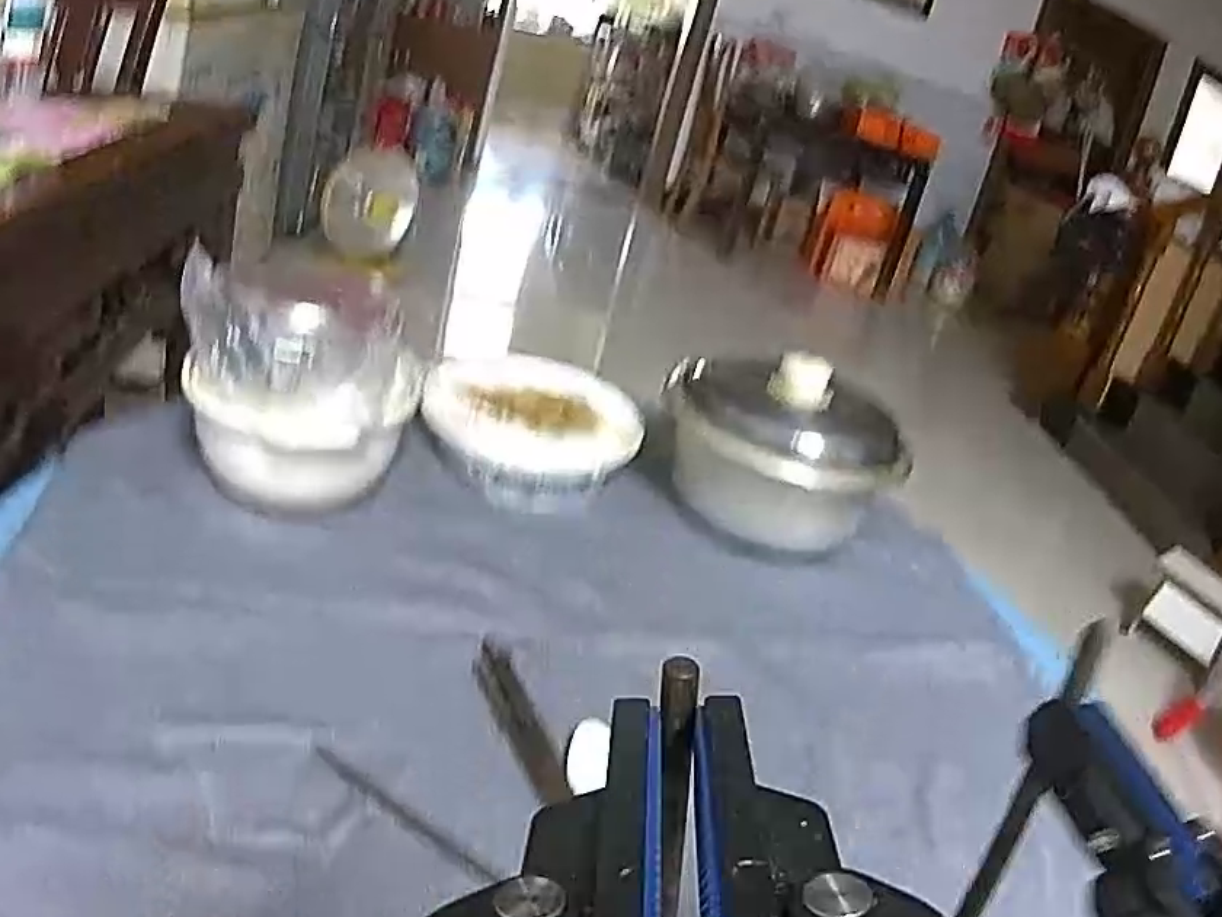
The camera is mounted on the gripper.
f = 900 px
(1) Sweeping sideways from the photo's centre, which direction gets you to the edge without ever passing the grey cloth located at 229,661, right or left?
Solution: right
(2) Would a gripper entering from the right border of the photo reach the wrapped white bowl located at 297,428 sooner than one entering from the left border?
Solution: no
